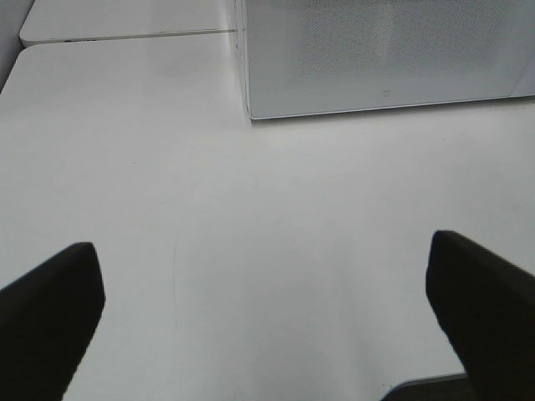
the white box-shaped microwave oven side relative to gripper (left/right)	Right
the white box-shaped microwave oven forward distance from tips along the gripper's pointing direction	39 centimeters
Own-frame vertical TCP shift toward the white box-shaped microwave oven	Up
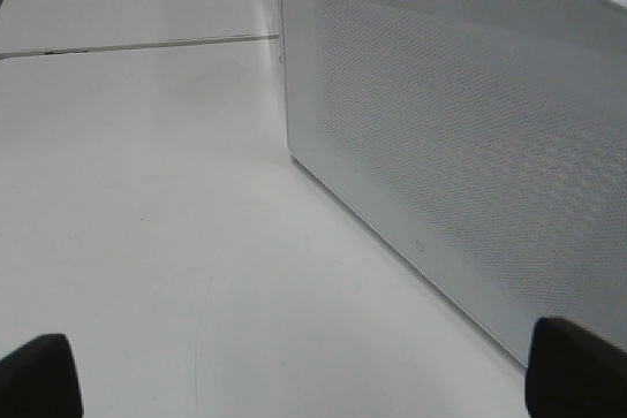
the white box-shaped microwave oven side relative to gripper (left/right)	Right
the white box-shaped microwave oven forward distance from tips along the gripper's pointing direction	22 centimeters
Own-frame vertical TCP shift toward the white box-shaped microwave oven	Up
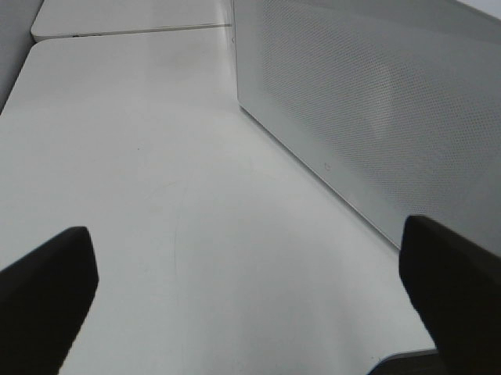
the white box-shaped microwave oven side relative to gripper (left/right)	Right
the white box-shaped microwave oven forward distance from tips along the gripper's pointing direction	22 centimeters
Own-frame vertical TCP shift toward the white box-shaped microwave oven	Up
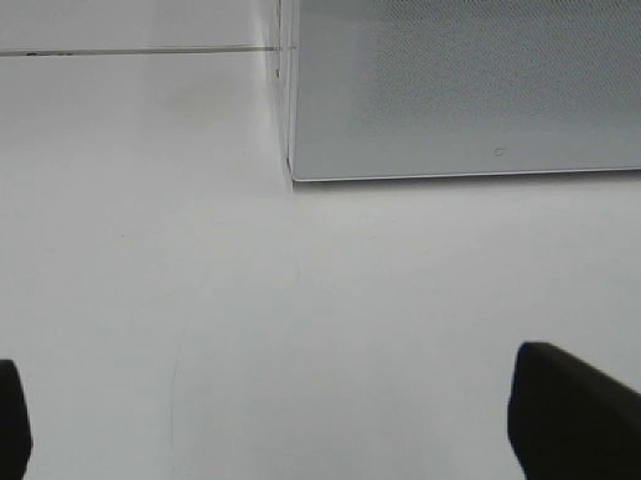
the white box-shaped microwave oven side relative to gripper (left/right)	Right
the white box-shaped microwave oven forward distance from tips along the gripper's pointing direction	39 centimeters
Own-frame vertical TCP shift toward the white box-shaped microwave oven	Up
